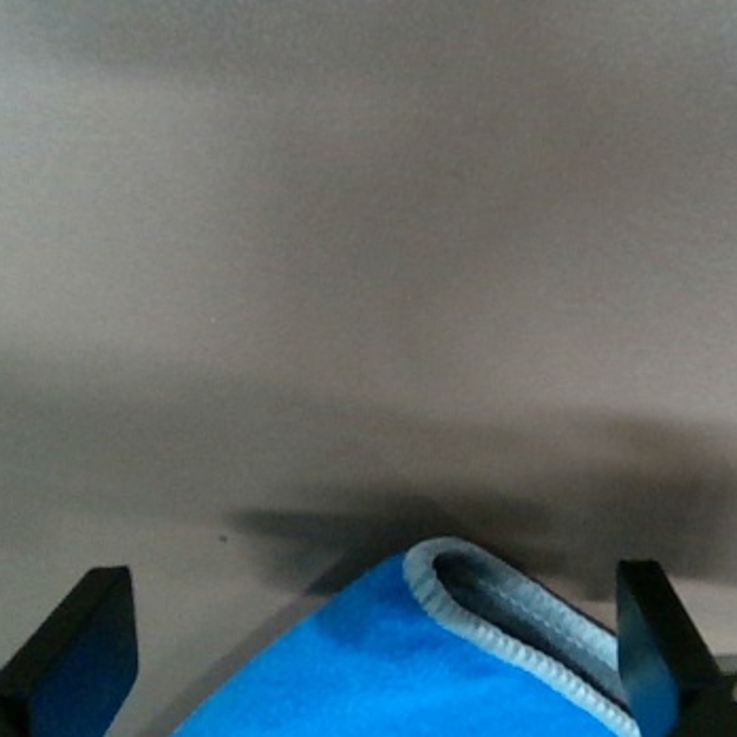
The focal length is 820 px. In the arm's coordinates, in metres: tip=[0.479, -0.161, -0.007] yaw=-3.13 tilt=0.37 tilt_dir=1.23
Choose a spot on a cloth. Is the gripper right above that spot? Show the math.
Cloth: pixel (386, 699)
Spot straight below the gripper: (378, 574)
Offset right in the image: about 0.004 m
Offset up in the image: about -0.018 m
Image right, in the arm's axes = (cos(yaw), sin(yaw)) = (cos(-3.13), sin(-3.13)) = (-1.000, -0.012)
Image up, in the arm's axes = (-sin(yaw), cos(yaw)) = (0.012, -1.000)
Move = offset right * image right + offset up * image up = 0.004 * (-1.000, -0.012) + (-0.018) * (0.012, -1.000) = (-0.004, 0.018) m
Target = tip + move = (0.479, -0.161) + (-0.004, 0.018) = (0.475, -0.143) m
Distance to move = sqrt((-0.004)^2 + 0.018^2) = 0.018 m
Lined up (within 0.02 m)? 0.018 < 0.02, so yes
